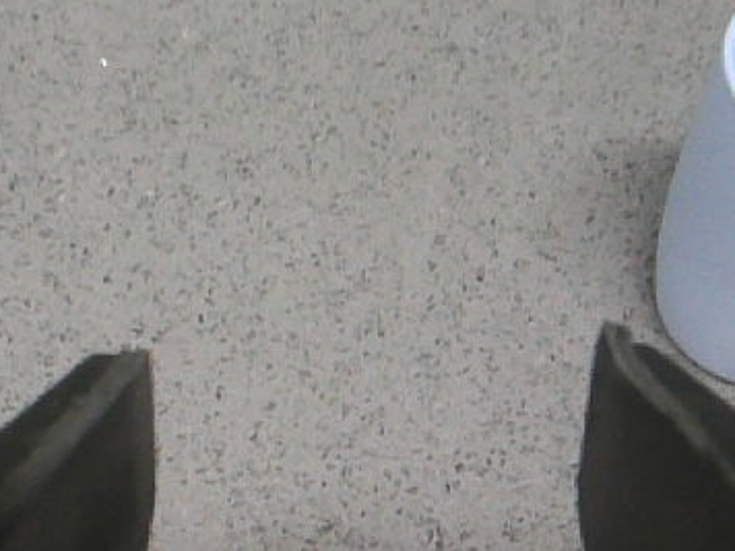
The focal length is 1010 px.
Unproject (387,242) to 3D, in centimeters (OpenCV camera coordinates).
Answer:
(0.6, -1.1, 32.7)

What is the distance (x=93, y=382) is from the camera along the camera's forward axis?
0.107 meters

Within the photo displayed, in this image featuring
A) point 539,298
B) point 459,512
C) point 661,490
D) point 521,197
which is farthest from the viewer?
point 521,197

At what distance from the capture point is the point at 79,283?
12.28 inches

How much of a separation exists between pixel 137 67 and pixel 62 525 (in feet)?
0.963

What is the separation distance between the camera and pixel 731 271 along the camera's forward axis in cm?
26.0

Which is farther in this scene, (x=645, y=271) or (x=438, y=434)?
(x=645, y=271)

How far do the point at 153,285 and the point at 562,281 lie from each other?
0.128 metres

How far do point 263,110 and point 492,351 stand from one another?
12.0 cm

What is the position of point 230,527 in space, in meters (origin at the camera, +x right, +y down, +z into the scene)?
(-0.036, 0.066, 0.276)

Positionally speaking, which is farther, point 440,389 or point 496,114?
point 496,114

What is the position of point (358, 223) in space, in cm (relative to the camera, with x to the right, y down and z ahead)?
(-0.3, -1.7, 33.0)

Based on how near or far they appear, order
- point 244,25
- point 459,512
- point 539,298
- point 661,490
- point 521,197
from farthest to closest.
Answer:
point 244,25
point 521,197
point 539,298
point 459,512
point 661,490

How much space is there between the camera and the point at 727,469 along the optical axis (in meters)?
0.088

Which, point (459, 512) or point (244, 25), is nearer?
point (459, 512)

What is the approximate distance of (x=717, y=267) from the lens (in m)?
0.265

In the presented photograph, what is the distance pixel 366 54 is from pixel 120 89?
91 mm

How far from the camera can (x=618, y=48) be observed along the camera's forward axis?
1.255 ft

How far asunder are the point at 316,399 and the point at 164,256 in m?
0.068

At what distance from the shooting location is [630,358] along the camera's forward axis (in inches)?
4.41

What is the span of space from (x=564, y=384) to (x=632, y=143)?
0.102 meters

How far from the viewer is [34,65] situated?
0.359 metres

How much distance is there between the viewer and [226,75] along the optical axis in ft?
1.190
